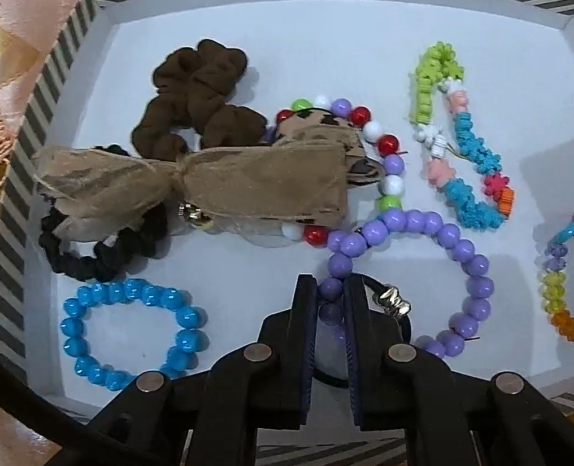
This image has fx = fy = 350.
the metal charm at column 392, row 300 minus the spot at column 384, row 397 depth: 2 inches
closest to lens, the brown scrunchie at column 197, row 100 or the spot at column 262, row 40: the brown scrunchie at column 197, row 100
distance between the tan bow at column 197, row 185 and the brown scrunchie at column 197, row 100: 2 inches
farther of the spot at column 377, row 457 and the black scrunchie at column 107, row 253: the black scrunchie at column 107, row 253
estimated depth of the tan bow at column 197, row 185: 5 inches
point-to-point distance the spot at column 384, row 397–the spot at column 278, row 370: 1 inch
